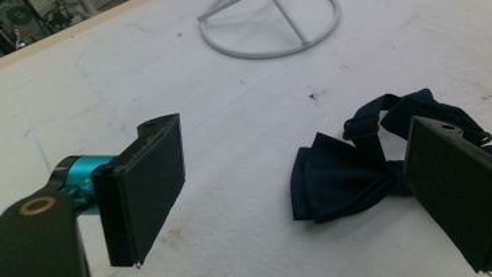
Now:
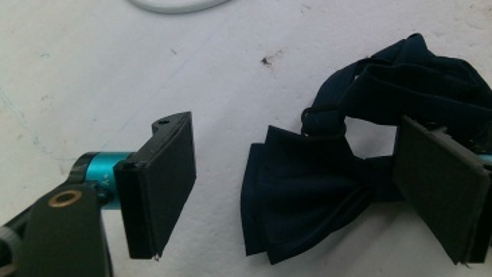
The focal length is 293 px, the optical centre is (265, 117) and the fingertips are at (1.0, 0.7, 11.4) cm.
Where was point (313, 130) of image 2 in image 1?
[353, 133]
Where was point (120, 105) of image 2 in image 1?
[195, 112]
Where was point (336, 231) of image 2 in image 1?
[362, 214]
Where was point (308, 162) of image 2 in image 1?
[345, 158]
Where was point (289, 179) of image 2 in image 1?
[331, 168]
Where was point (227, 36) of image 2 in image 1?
[284, 77]
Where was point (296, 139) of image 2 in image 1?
[338, 141]
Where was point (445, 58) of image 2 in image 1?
[447, 105]
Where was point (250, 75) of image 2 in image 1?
[300, 104]
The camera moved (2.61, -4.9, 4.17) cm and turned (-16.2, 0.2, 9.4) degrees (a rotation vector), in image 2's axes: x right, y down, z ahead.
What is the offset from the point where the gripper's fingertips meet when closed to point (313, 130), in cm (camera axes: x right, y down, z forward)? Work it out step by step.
Same point in image 1: (353, 133)
Lens distortion: small
Without the rotation = (353, 133) rotated by (16.2, -0.2, -9.4) degrees = (349, 34)
Parallax in y = 34 − 130 = -96 px
Pixels from centre = 34 − 117 = -83 px
Depth = (focal length × move down − pixels from centre × move ahead) ÷ parallax = (293 × (-4.9) − (-83) × 4.17) ÷ (-96) = (-1435.7 − (-346.11)) ÷ (-96) = -1089.59 ÷ (-96) = 11.3 cm
Right of the camera = (x − centre x) × depth ÷ focal length = (313 − 265) × 11.3 ÷ 293 = 1.9 cm
Down from the camera = (y − centre y) × depth ÷ focal length = (130 − 117) × 11.3 ÷ 293 = 0.5 cm
From the fingertips = (right, down, depth) − fingertips = (1.9, 0.5, 11.3) − (1.0, 0.7, 11.4) = (0.9, -0.2, -0.1) cm
Would closing now pinch that exact spot? yes
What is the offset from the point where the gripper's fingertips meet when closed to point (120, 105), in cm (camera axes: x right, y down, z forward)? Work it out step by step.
Same point in image 1: (195, 112)
Lens distortion: small
Without the rotation = (195, 112) rotated by (16.2, -0.2, -9.4) degrees = (184, 39)
Parallax in y = 39 − 105 = -66 px
Pixels from centre = 39 − 117 = -78 px
Depth = (focal length × move down − pixels from centre × move ahead) ÷ parallax = (293 × (-4.9) − (-78) × 4.17) ÷ (-66) = (-1435.7 − (-325.26)) ÷ (-66) = -1110.44 ÷ (-66) = 16.8 cm
Right of the camera = (x − centre x) × depth ÷ focal length = (120 − 265) × 16.8 ÷ 293 = -8.3 cm
Down from the camera = (y − centre y) × depth ÷ focal length = (105 − 117) × 16.8 ÷ 293 = -0.7 cm
From the fingertips = (right, down, depth) − fingertips = (-8.3, -0.7, 16.8) − (1.0, 0.7, 11.4) = (-9.3, -1.4, 5.4) cm
Would closing now pinch that exact spot? no
